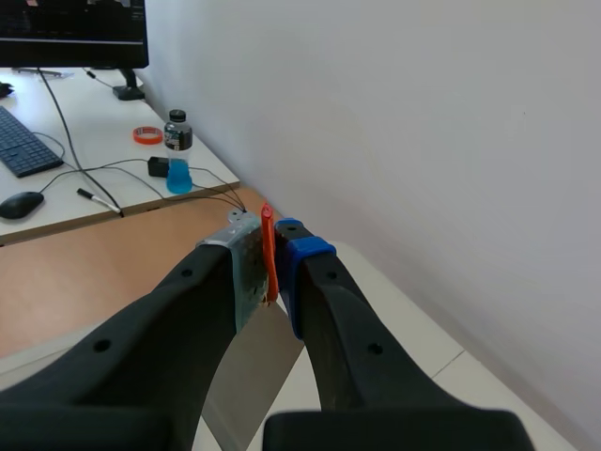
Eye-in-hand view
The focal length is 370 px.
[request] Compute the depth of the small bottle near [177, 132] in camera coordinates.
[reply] 884 mm
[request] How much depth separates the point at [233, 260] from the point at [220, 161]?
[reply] 1050 mm
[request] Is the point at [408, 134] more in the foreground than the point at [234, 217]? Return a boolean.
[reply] true
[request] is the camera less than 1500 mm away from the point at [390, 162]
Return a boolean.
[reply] true
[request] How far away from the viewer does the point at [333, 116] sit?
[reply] 771 mm
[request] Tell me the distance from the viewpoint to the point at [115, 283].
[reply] 739 mm
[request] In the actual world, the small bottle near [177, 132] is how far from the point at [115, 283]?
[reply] 377 mm
